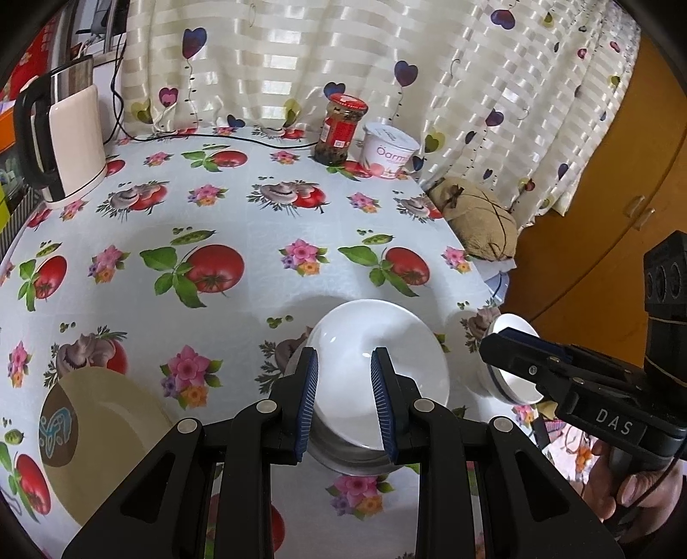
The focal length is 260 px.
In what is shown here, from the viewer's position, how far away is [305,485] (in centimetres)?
16.9

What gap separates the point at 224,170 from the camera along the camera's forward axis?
0.370 m

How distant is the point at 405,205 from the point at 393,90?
300 mm

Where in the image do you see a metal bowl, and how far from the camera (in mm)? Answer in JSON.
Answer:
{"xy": [344, 460], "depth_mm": 159}

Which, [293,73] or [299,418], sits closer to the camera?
[299,418]

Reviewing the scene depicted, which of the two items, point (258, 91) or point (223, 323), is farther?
point (258, 91)

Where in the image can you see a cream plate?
[107, 438]

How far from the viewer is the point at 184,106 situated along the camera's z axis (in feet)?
1.199

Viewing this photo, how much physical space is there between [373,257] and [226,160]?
1.004 feet

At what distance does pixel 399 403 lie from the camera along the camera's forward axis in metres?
0.080

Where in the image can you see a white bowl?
(345,365)

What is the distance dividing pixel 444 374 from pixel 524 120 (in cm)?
86.4

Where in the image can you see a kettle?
(73, 142)

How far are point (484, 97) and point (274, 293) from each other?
654 mm

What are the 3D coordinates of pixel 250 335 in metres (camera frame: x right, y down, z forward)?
(-0.085, 0.043, 0.232)

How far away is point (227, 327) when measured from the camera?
0.229m

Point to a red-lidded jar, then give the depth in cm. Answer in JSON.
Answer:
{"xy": [338, 130], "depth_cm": 40.1}

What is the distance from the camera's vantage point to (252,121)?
46.3cm

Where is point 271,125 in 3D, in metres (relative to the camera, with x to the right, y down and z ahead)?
(-0.156, -0.361, 0.489)

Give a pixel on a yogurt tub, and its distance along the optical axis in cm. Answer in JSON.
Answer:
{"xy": [389, 150], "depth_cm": 43.5}

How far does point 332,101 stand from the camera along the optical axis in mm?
367

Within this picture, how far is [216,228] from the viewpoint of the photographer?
0.293 metres

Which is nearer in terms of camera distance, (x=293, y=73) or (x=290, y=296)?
(x=290, y=296)
